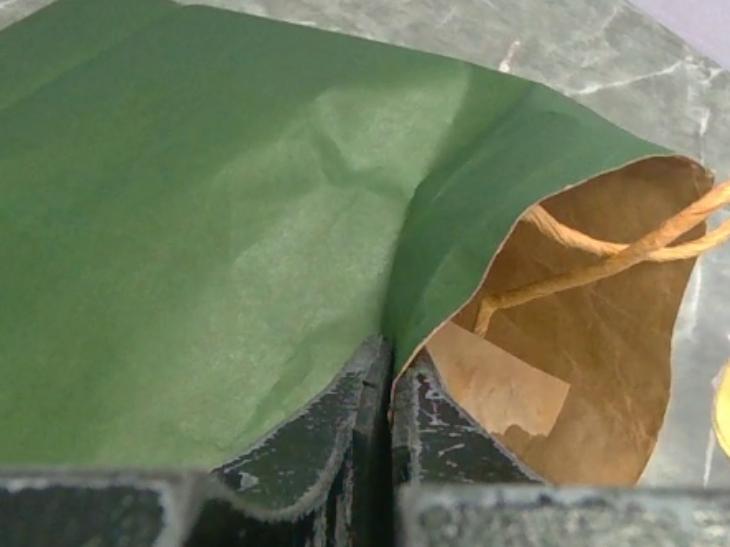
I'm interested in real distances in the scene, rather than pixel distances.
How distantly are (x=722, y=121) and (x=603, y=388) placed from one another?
44.8cm

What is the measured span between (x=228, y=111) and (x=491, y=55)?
0.808 ft

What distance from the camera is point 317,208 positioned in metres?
0.283

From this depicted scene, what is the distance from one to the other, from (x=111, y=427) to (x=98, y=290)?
5.4 cm

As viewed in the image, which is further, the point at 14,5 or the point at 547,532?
the point at 14,5

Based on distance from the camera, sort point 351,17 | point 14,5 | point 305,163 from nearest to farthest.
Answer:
point 305,163 → point 14,5 → point 351,17

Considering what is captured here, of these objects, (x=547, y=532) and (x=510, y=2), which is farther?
(x=510, y=2)

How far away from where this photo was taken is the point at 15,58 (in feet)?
1.204

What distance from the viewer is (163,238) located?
0.290 meters

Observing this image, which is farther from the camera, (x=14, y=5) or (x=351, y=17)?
(x=351, y=17)

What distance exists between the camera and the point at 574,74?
514 millimetres

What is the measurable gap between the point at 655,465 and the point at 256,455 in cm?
37.8

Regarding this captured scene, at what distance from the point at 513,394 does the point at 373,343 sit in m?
0.063

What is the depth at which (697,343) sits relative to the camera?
17.82 inches

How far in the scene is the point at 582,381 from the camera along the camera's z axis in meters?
0.194

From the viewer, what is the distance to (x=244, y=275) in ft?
0.916

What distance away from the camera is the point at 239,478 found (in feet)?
0.263

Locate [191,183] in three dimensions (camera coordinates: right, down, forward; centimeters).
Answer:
(-7.1, -3.7, 30.0)

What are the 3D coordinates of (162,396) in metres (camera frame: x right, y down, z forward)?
(-0.073, 0.044, 0.265)

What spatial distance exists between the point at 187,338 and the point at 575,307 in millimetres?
148

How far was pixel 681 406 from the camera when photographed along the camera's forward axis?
429 mm

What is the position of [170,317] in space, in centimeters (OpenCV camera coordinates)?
(-7.3, 1.6, 27.6)

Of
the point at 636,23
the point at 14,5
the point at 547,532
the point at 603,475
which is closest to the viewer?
the point at 547,532
